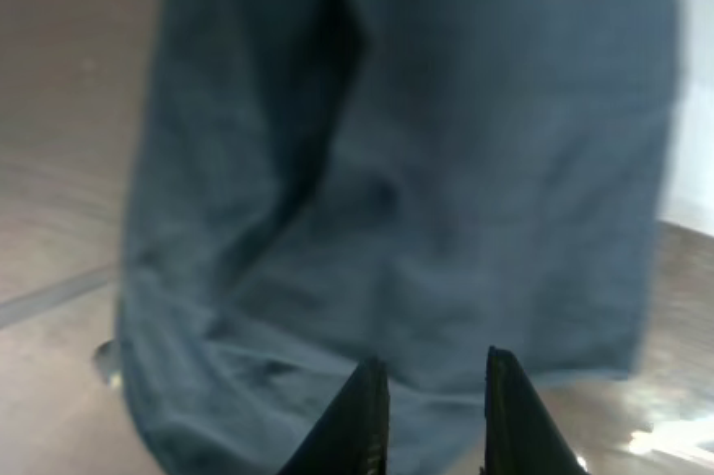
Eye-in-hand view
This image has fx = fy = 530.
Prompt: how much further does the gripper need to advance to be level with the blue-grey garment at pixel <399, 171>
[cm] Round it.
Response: 5 centimeters

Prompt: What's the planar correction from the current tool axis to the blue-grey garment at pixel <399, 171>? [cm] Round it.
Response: left: 0 centimeters / up: 2 centimeters

